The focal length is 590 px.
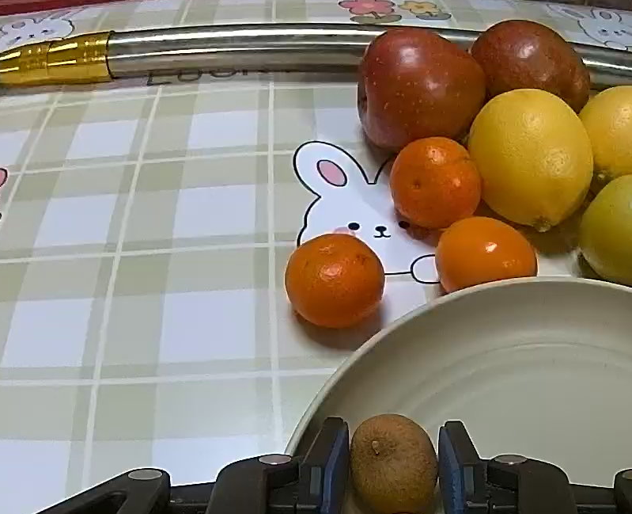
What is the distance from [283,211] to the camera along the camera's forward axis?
0.832ft

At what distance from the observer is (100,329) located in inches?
8.33

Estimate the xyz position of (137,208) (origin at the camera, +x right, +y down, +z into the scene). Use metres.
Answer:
(-0.080, -0.022, 0.255)

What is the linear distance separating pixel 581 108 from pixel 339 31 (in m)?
0.14

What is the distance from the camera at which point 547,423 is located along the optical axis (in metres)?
0.18

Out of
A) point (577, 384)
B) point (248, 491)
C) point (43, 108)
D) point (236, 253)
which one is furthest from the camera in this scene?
point (43, 108)

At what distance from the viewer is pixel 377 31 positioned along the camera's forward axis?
31.8cm

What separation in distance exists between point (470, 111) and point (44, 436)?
212 millimetres

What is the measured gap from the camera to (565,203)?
22.3cm

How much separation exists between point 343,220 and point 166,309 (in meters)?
0.08

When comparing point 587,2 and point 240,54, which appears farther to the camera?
point 587,2

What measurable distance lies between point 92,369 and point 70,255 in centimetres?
5.9

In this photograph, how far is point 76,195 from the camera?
0.26 meters

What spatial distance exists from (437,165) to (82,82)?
0.23 meters

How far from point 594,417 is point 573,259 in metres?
0.08

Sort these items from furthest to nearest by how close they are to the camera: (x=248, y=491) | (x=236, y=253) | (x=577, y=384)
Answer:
(x=236, y=253) → (x=577, y=384) → (x=248, y=491)

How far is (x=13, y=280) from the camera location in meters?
0.23

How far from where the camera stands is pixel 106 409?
0.19m

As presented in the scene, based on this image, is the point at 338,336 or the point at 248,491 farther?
the point at 338,336

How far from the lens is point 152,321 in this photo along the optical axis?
21.4 centimetres

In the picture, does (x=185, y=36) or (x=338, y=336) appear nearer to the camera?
(x=338, y=336)

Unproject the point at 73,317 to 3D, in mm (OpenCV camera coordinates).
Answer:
(-94, 22, 214)

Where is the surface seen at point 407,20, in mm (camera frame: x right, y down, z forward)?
(61, -168, 393)
